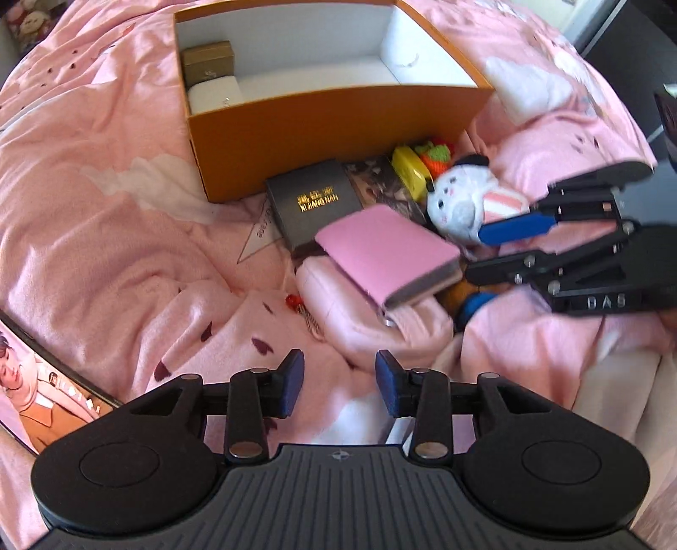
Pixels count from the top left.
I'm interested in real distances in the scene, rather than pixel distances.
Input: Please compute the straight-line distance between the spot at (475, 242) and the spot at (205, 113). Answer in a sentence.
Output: It comes to 0.247 m.
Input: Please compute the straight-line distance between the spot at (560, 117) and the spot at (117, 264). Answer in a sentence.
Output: It comes to 0.522 m.
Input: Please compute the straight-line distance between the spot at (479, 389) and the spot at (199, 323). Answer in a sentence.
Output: It comes to 0.148 m.
